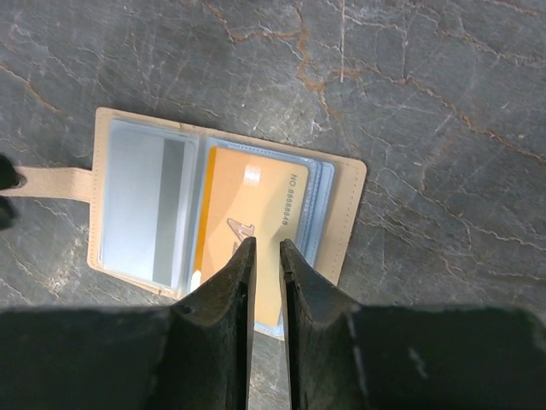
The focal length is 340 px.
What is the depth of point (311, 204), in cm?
16.2
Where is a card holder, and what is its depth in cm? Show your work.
Location: (159, 172)
Endpoints: (157, 293), (201, 127)
Size in pixels = √((201 - 157)² + (293 - 127)²) = 172 px
Physical size ≈ 10.5 cm
Distance from the camera = focal length × physical size / size in pixels = 340 × 10.5 / 172 = 20.8 cm
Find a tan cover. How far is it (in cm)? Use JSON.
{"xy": [52, 183], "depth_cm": 22.6}
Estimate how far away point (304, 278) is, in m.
0.097
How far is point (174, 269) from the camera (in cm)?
20.1
